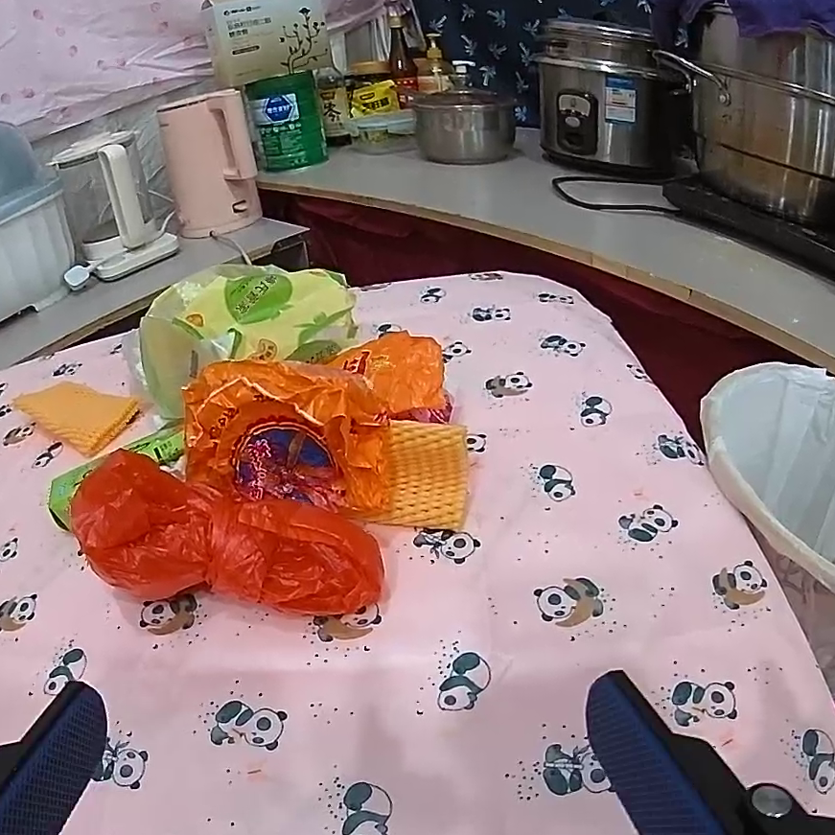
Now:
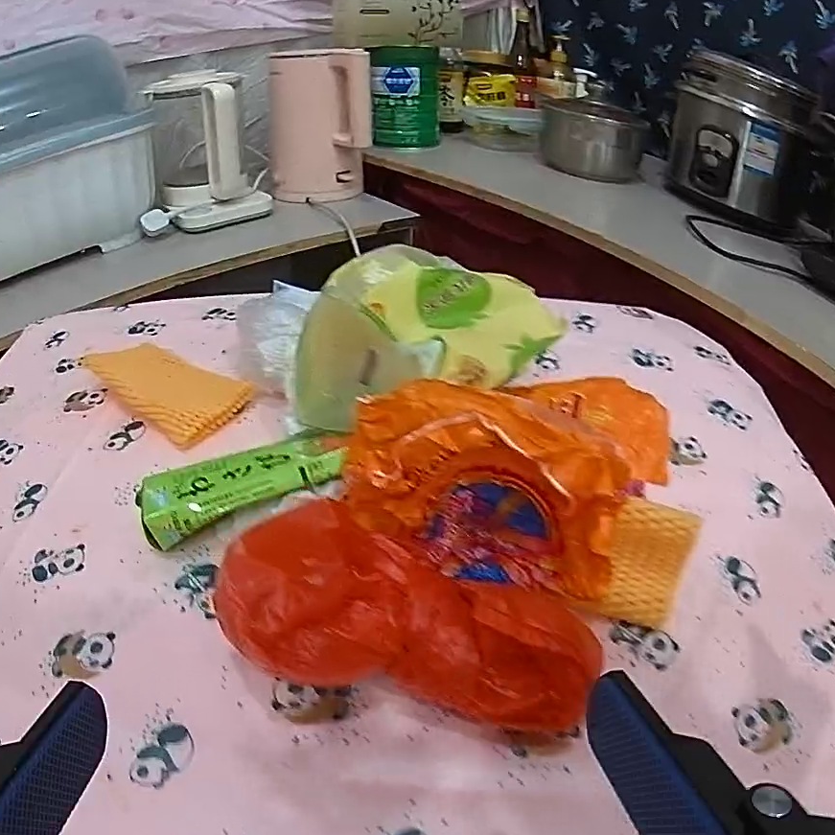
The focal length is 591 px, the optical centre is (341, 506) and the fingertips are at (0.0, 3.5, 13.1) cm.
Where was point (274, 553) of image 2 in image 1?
[95, 493]
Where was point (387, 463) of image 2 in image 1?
[196, 429]
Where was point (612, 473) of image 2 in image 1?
[350, 400]
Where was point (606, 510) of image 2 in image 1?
[349, 429]
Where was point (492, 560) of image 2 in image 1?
[298, 492]
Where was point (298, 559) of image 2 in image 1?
[104, 492]
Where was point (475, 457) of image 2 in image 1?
[256, 411]
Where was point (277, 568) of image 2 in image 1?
[99, 503]
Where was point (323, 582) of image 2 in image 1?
[120, 505]
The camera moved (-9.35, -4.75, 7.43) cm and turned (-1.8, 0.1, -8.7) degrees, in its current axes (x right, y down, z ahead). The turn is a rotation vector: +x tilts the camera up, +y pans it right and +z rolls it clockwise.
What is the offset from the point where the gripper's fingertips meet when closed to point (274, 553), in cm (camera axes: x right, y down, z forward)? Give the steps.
Same point in image 1: (95, 493)
Lens distortion: too large to triangulate
Estimated depth ≈ 19.0 cm
Right of the camera = (x - centre x) × depth / focal length = (274 - 341) × 19.0 / 591 = -2.2 cm
Down from the camera = (y - centre y) × depth / focal length = (553 - 506) × 19.0 / 591 = 1.5 cm
Offset = (right, down, depth) - fingertips = (-2.2, 1.5, 19.0) - (0.0, 3.5, 13.1) = (-2.2, -2.0, 5.9) cm
Between the fingers? no
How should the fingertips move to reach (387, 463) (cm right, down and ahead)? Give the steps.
Same point in image 1: (196, 429)
Lens distortion: small
Without the rotation = (196, 429) rotated by (1.8, -0.1, 8.7) degrees = (209, 389)
Parallax in x = 209 - 387 = -178 px
Pixels from centre = 209 - 341 = -132 px
Depth = (focal length × move right - pixels from centre × move ahead) / parallax = (591 × (-9.35) - (-132) × 7.43) / (-178) = (-5525.85 - (-980.76)) / (-178) = -4545.09 / (-178) = 25.5 cm
Right of the camera = (x - centre x) × depth / focal length = (387 - 341) × 25.5 / 591 = 2.0 cm
Down from the camera = (y - centre y) × depth / focal length = (463 - 506) × 25.5 / 591 = -1.9 cm
Offset = (right, down, depth) - fingertips = (2.0, -1.9, 25.5) - (0.0, 3.5, 13.1) = (2.0, -5.4, 12.4) cm
Between the fingers? no
